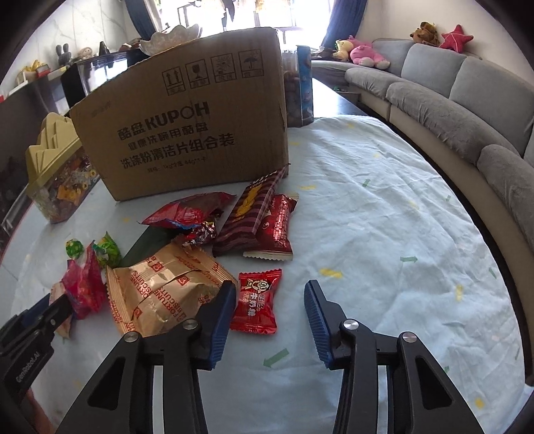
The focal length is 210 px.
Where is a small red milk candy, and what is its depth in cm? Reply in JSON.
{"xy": [257, 304], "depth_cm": 11.4}
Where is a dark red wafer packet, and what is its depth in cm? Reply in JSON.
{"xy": [277, 230], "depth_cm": 14.0}
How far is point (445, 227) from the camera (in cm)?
14.1
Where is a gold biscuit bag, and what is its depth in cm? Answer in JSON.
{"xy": [167, 294], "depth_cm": 10.1}
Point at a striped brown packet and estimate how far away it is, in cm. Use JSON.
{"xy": [250, 217], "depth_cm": 13.9}
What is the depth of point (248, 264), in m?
0.143
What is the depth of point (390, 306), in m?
0.109
